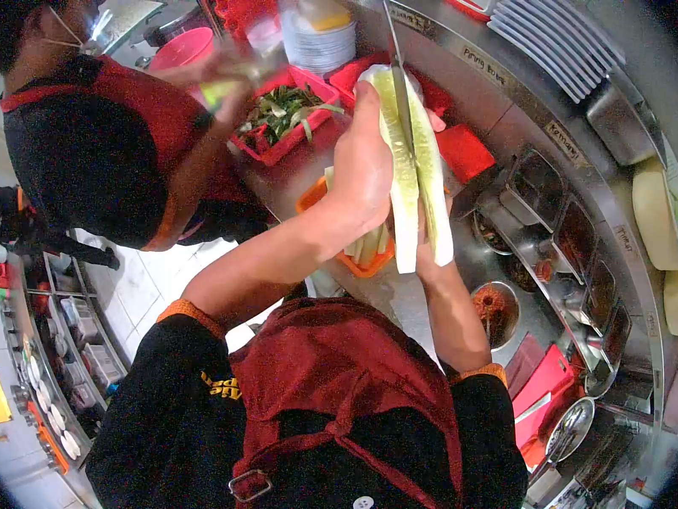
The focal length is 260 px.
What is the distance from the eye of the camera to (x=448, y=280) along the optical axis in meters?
0.322

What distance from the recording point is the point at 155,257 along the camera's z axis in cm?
170.5

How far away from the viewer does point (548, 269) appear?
19.38 inches

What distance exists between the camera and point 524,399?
55.5cm

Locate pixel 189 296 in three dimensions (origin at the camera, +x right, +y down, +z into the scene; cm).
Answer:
(-18.2, 5.1, 27.7)

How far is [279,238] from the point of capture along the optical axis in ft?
0.805

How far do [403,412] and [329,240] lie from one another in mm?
167

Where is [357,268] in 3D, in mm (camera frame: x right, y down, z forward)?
(41, 30, 570)

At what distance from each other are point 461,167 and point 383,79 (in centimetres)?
54.0

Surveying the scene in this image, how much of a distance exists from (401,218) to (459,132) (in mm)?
593

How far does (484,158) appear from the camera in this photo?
0.628 m

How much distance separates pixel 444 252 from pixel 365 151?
13.4cm

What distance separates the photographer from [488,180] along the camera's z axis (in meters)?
0.629

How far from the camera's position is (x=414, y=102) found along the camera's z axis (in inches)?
7.76

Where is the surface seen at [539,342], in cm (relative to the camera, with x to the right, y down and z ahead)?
(63.2, 27.3, 60.6)

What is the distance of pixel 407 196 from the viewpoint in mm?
233

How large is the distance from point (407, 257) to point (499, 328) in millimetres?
504
